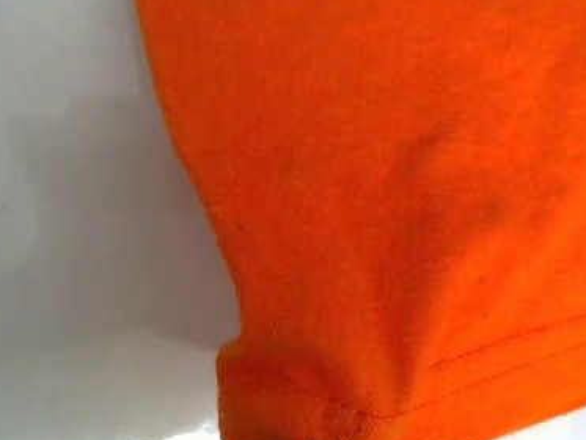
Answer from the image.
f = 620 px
Q1. At what distance from the camera does the hem at column 307, row 409 appear?
a: 11.0 cm b: 4.1 cm c: 2.5 cm d: 6.7 cm
A1. a

Q2. Estimate the real-world distance between the hem at column 307, row 409 and the surface at column 457, row 263.
a: 6.8 cm b: 3.0 cm c: 2.0 cm d: 4.5 cm
A2. d

Q3. How far is the surface at column 112, row 38 to the surface at column 87, row 414?
a: 10.9 cm b: 7.1 cm
A3. b

Q4. Judging from the image, how far is the surface at column 498, row 289 from the surface at column 208, row 54?
a: 7.8 cm b: 14.1 cm
A4. a

Q5. Camera distance of the surface at column 8, row 13?
a: 21.0 cm b: 10.7 cm c: 2.8 cm d: 5.4 cm
A5. b

Q6. How much distance lies between the surface at column 8, row 13 and the surface at column 341, row 165, point to point?
a: 11.5 cm b: 34.7 cm c: 6.6 cm d: 19.9 cm
A6. c

Q7. The surface at column 112, row 38 and the surface at column 498, row 289: which is further from the camera?
a: the surface at column 112, row 38 b: the surface at column 498, row 289
A7. b

